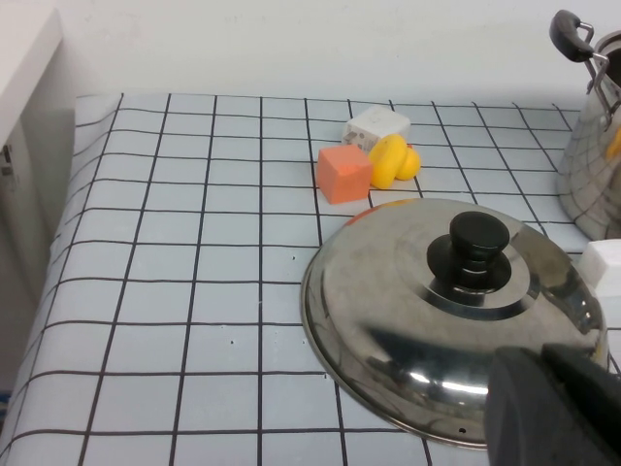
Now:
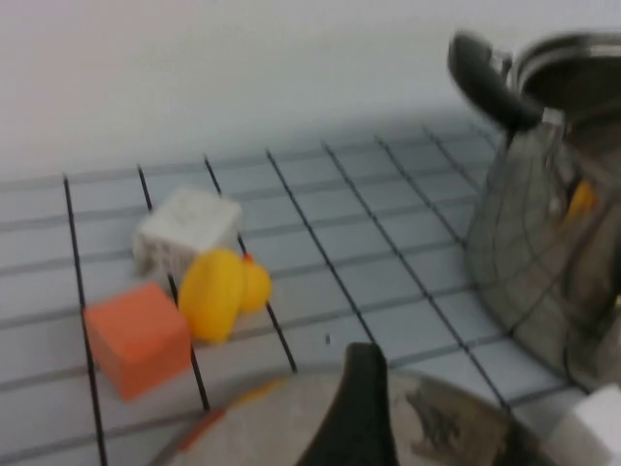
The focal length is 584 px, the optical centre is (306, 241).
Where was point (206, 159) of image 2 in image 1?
[390, 102]
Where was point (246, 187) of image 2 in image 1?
[414, 120]
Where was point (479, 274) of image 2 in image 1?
[562, 186]
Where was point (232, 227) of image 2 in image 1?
[402, 131]
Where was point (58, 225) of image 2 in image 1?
[300, 120]
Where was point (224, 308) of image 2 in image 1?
[392, 166]
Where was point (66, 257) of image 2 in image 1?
[302, 137]
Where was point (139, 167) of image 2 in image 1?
[348, 99]
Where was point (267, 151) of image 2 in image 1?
[432, 102]
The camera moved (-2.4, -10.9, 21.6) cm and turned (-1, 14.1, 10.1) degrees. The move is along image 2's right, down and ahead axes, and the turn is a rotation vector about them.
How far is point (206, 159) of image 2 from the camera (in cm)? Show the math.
Match in image 1: (390, 102)
Lens distortion: small
With the camera's turn undone = (390, 102) rotated by (1, -14.1, -10.1) degrees = (220, 91)
Shift in y = 91 - 159 = -68 px
Pixels from centre = 91 - 241 = -150 px
Depth = (focal length * move down - pixels from centre * move ahead) / shift = (584 * (-10.9) - (-150) * 21.6) / (-68) = (-6365.6 - (-3240)) / (-68) = -3125.6 / (-68) = 46.0 cm
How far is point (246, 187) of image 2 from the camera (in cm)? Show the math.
Match in image 1: (414, 120)
Lens distortion: small
With the camera's turn undone = (414, 120) rotated by (1, -14.1, -10.1) degrees = (246, 106)
Shift in y = 106 - 187 = -81 px
Pixels from centre = 106 - 241 = -135 px
Depth = (focal length * move down - pixels from centre * move ahead) / shift = (584 * (-10.9) - (-135) * 21.6) / (-81) = (-6365.6 - (-2916)) / (-81) = -3449.6 / (-81) = 42.6 cm
